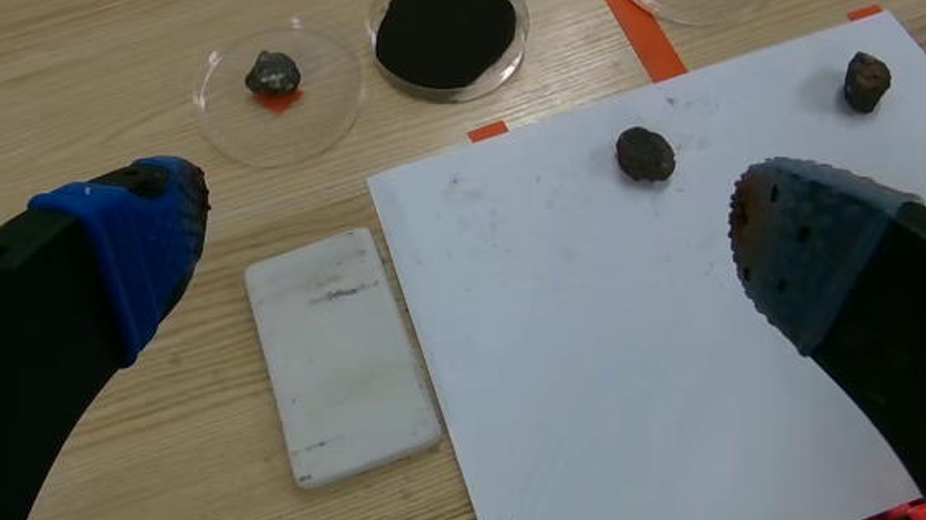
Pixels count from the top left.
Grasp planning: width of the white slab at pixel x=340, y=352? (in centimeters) 6.3 centimeters
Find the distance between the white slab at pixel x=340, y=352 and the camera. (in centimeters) 28.5 centimeters
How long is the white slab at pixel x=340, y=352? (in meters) 0.102 meters
